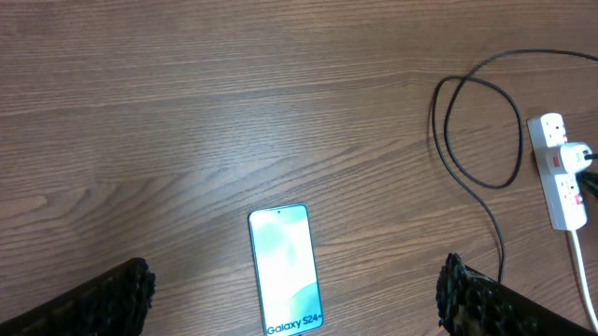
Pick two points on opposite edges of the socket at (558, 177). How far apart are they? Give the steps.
Physical span ≈ 20.6 cm
Opposite edges: (543, 115), (571, 229)
Apparent span = √((571 − 543)² + (229 − 115)²) = 117 px
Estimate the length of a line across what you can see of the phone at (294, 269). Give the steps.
Physical span ≈ 7.4 cm
Opposite edges: (257, 275), (315, 266)
Apparent span = √((315 − 257)² + (275 − 266)²) = 59 px
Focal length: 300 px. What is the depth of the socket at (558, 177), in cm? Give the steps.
Distance from the camera = focal length × physical span ÷ apparent span = 300 × 20.6 ÷ 117 = 52.8 cm
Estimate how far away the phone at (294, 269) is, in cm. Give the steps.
Distance from the camera = focal length × physical span ÷ apparent span = 300 × 7.4 ÷ 59 = 37.6 cm
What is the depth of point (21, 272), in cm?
30.3
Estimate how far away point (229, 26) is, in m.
0.394
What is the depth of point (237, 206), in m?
0.374
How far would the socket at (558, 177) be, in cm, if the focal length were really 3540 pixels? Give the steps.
Distance from the camera = focal length × physical span ÷ apparent span = 3540 × 20.6 ÷ 117 = 623.3 cm
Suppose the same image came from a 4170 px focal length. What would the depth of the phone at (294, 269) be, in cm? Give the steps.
Distance from the camera = focal length × physical span ÷ apparent span = 4170 × 7.4 ÷ 59 = 523.0 cm
